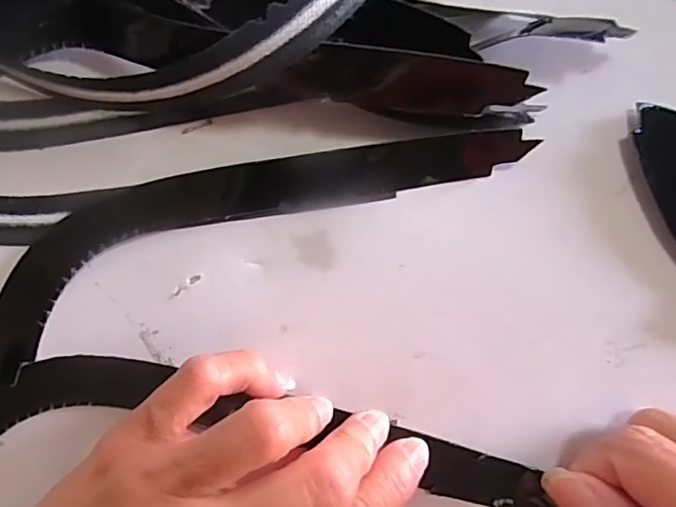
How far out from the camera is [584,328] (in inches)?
7.87

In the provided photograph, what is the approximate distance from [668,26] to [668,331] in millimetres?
115

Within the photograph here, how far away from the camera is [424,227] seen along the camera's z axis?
0.20 meters

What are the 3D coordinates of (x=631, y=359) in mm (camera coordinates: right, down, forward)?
(107, 39, 202)

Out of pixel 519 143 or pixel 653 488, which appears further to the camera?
pixel 519 143

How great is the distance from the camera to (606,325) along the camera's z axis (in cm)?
20.1

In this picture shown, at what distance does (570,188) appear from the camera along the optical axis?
0.662ft

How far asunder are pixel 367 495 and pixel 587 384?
0.309 feet

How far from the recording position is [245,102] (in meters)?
0.19

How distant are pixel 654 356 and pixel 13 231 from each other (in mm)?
239

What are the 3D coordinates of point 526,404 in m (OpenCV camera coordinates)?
(0.069, 0.055, 0.198)

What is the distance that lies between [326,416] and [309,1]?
135 millimetres

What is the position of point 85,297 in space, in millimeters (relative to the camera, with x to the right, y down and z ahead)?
(-91, 16, 182)

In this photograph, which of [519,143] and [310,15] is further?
[519,143]

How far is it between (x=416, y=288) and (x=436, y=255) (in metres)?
0.01

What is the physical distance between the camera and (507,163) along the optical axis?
20.0 centimetres

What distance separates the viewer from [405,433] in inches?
7.52

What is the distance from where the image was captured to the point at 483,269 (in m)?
0.20

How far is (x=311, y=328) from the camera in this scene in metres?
0.19

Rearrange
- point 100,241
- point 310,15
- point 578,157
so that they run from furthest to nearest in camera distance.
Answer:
point 578,157, point 100,241, point 310,15

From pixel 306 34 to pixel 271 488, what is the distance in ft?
0.43

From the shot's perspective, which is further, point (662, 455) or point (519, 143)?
point (519, 143)

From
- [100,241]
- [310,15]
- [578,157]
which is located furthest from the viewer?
[578,157]
